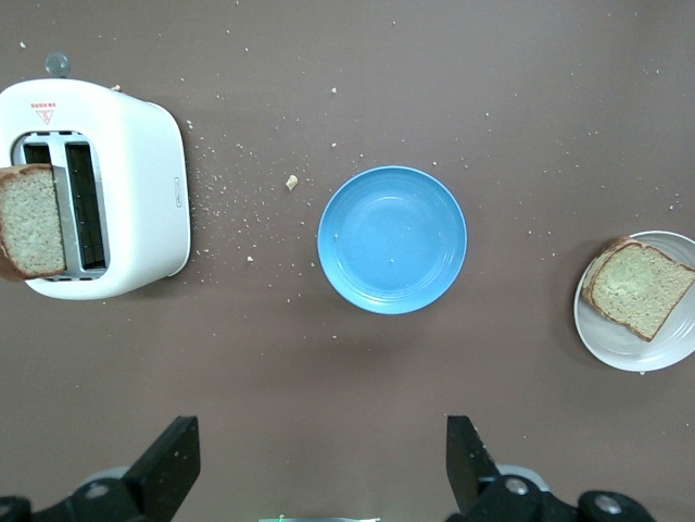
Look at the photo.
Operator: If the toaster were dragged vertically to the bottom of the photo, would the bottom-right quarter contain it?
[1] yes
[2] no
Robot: [2]
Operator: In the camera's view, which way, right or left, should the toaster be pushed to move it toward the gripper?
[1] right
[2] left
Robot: [1]
